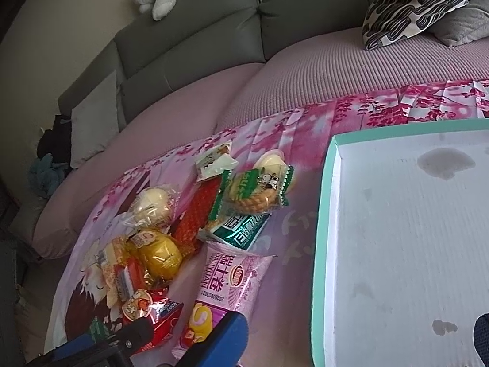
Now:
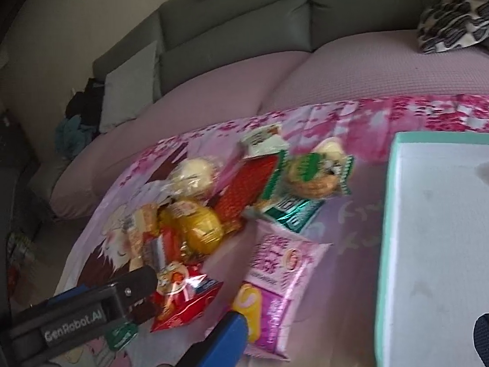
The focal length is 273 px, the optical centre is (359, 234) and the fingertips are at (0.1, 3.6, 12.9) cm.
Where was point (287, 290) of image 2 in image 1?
[234, 305]
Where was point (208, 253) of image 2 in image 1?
[171, 278]
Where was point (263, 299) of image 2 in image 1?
[213, 316]
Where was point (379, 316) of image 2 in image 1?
[315, 322]
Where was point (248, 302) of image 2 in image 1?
[201, 320]
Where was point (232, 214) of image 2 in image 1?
[189, 237]
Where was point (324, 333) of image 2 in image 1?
[274, 342]
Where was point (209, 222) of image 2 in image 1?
[166, 249]
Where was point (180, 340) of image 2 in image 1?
[155, 360]
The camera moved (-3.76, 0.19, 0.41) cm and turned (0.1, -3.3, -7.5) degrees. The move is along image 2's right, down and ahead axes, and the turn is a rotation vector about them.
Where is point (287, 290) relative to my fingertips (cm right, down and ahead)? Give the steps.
In image 1: (234, 305)
Lens distortion: too large to triangulate
Depth ≈ 18.1 cm
Right of the camera ≈ -4.9 cm
Down from the camera ≈ 3.8 cm
Offset = (right, down, depth) − fingertips = (-4.9, 3.8, 18.1) − (0.1, 3.6, 12.9) = (-5.0, 0.2, 5.2) cm
Would the fingertips close on that exact spot? no
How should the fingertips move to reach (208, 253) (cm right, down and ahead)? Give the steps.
In image 1: (171, 278)
Lens distortion: too large to triangulate
Depth ≈ 22.9 cm
Right of the camera ≈ -14.2 cm
Down from the camera ≈ 1.8 cm
Offset = (right, down, depth) − fingertips = (-14.2, 1.8, 22.9) − (0.1, 3.6, 12.9) = (-14.3, -1.8, 10.0) cm
Would the fingertips close on that exact spot? no
